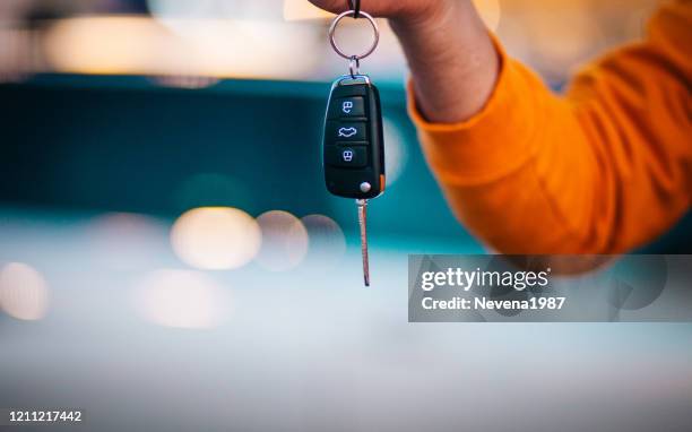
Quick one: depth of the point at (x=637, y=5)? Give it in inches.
It's roughly 31.3 inches from the lens.
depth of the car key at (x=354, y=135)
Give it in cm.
About 57.4 centimetres from the camera.
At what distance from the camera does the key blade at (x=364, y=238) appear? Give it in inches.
24.1 inches or so.
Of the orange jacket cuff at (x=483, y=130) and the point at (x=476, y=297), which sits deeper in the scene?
The point at (x=476, y=297).
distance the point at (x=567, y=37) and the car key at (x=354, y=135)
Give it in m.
Roughly 0.321 metres in a straight line.
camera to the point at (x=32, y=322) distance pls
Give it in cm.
Roughly 83.8 centimetres from the viewpoint.
